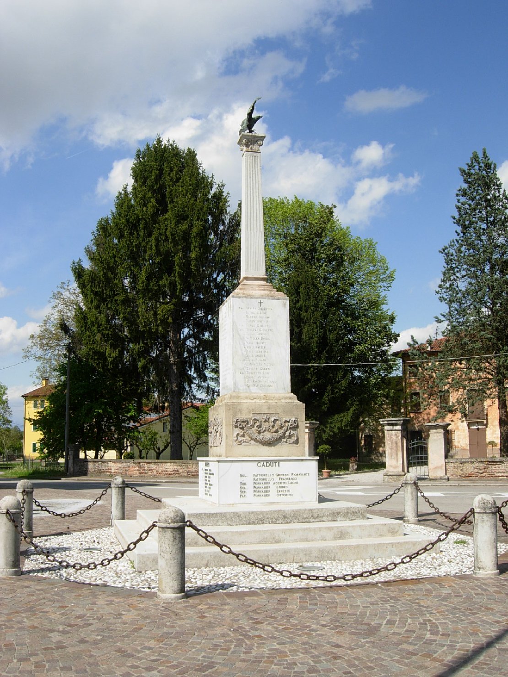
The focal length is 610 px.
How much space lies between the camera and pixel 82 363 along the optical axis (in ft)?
113

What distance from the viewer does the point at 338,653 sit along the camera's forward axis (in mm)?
4801

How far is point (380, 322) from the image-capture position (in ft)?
125

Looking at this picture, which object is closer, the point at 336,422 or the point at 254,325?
the point at 254,325

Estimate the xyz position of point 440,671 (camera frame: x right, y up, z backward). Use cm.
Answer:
(137, -243, -445)

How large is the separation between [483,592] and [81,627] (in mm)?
4206

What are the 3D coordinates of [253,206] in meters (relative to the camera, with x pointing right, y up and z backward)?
(-0.01, 2.39, -11.01)

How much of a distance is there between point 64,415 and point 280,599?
2835 cm

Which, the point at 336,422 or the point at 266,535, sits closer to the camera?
the point at 266,535

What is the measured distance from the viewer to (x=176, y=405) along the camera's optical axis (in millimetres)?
31359

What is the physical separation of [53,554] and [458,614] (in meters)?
5.87

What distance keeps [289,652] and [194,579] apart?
271 centimetres

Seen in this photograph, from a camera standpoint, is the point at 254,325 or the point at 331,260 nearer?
the point at 254,325

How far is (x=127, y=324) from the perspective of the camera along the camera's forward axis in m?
30.3

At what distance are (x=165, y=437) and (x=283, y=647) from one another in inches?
1733

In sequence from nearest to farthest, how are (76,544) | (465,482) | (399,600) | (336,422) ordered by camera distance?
(399,600) < (76,544) < (465,482) < (336,422)

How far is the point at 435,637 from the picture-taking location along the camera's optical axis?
5156mm

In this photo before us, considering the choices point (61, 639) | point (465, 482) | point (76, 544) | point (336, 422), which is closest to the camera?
point (61, 639)

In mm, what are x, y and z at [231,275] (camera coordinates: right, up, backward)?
(-1203, 3434, -32969)

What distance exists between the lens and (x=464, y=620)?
5.62 m

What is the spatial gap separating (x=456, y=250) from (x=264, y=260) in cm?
2517

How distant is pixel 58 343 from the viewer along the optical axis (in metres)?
40.7

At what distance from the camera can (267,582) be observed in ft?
23.6
